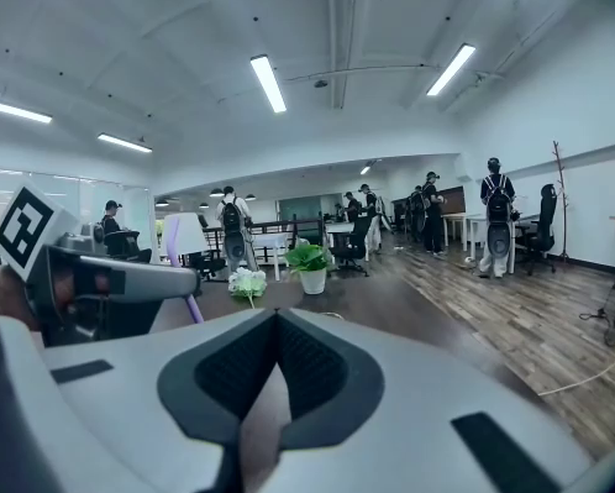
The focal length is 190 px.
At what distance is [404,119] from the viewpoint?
3336 millimetres

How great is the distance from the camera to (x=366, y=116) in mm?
3416

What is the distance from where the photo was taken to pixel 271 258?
4067 mm

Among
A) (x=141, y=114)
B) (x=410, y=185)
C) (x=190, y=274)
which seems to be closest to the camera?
(x=190, y=274)

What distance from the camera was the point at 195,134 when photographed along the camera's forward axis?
12.064ft

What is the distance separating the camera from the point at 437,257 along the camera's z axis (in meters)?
3.309

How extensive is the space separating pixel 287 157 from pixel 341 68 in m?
2.047

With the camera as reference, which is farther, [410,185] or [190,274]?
[410,185]

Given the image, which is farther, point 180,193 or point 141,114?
point 180,193

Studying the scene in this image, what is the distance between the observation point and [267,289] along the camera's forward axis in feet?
2.594

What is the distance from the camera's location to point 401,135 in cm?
342.0

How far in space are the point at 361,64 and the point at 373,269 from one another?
351.0 centimetres

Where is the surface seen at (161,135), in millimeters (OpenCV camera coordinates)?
(-3643, -2730, 3309)

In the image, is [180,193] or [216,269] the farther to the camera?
[180,193]

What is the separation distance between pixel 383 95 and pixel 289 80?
2.235m

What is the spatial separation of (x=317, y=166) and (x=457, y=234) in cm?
392.4

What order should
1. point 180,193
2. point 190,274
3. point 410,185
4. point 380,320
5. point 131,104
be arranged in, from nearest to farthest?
point 190,274, point 380,320, point 131,104, point 180,193, point 410,185

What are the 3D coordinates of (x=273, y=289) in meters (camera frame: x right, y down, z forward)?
(-0.142, 0.187, 0.788)

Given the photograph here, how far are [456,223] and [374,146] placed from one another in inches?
114.18

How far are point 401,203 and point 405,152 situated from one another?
177.6cm

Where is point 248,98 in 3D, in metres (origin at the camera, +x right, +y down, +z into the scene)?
(-1.106, -2.930, 2.884)

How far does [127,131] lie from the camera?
2.670 metres

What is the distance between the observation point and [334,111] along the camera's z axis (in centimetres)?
344.7
